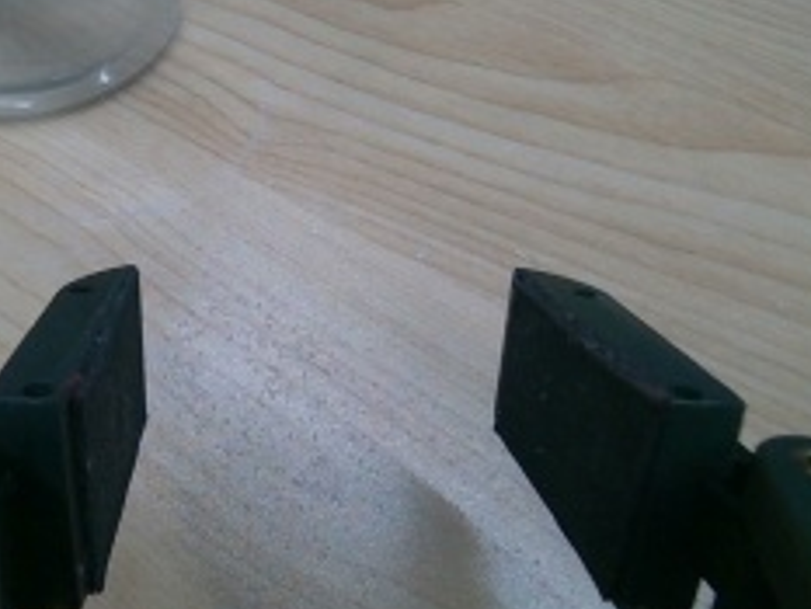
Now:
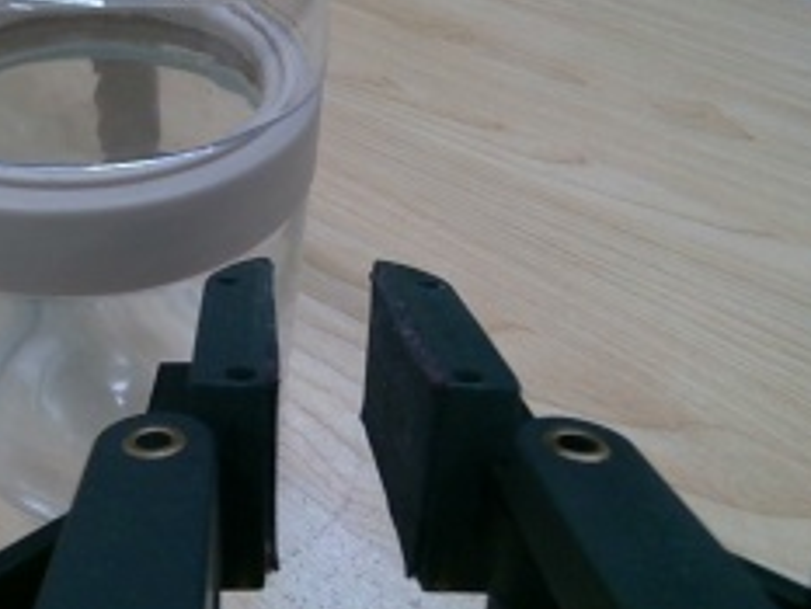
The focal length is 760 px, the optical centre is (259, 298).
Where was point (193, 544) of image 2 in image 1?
on the gripper
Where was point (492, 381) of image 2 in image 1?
on the gripper
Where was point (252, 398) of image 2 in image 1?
on the gripper
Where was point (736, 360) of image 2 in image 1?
[680, 21]
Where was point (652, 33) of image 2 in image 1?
out of view
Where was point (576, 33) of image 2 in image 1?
out of view
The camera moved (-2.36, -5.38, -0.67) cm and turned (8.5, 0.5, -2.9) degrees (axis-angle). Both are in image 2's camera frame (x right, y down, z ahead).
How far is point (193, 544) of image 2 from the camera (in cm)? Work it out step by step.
Same point in image 1: it moves with the camera, so can't triangulate
Estimated depth ≈ 5.8 cm
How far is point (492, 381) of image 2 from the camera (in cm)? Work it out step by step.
Same point in image 1: it moves with the camera, so can't triangulate
Estimated depth ≈ 7.7 cm
